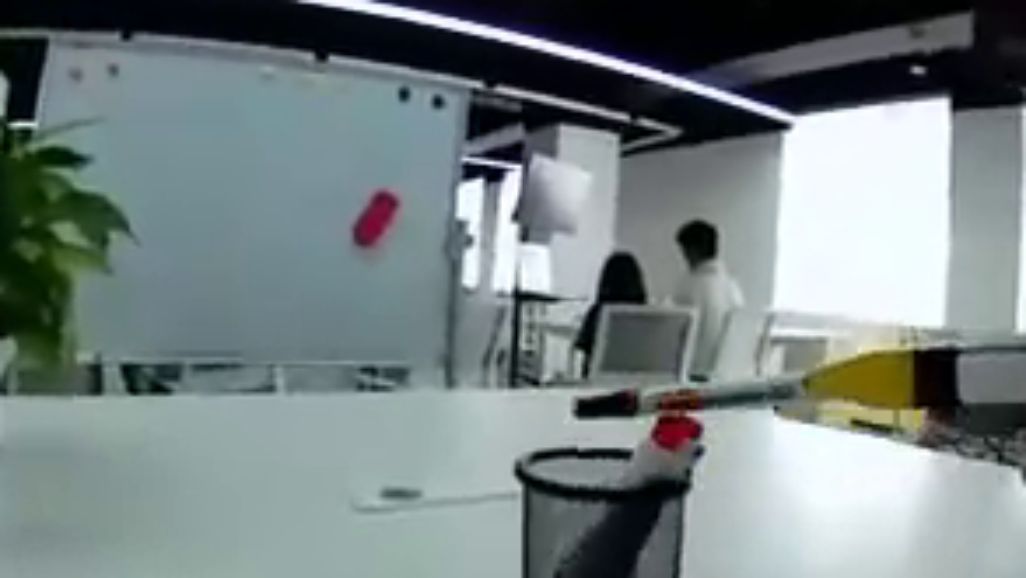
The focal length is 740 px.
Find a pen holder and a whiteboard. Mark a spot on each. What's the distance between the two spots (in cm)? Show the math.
Pen holder: pixel (604, 537), depth: about 32.9 cm
Whiteboard: pixel (239, 159), depth: about 122.4 cm
Offset in the image plane: about 85.5 cm
Depth offset = 122.4 - 32.9 = 89.5 cm
Total distance = sqrt(offset in the image plane^2 + depth offset^2) = sqrt(85.5^2 + 89.5^2) = 123.8 cm
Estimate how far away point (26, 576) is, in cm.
33.6
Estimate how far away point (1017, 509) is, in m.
0.67
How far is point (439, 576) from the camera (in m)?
0.46
